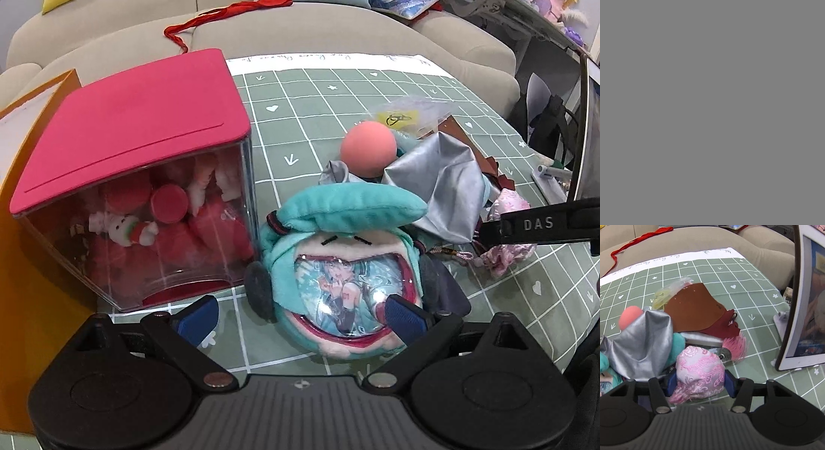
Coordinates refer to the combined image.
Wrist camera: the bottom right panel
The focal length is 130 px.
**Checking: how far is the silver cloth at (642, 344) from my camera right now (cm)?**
Approx. 15 cm

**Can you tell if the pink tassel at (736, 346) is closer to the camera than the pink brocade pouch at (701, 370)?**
No

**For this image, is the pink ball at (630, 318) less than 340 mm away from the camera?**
Yes

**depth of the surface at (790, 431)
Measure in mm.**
Approx. 39 mm

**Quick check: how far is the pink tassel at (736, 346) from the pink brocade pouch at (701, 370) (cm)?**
Approx. 8 cm

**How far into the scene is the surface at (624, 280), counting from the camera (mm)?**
Approx. 298 mm

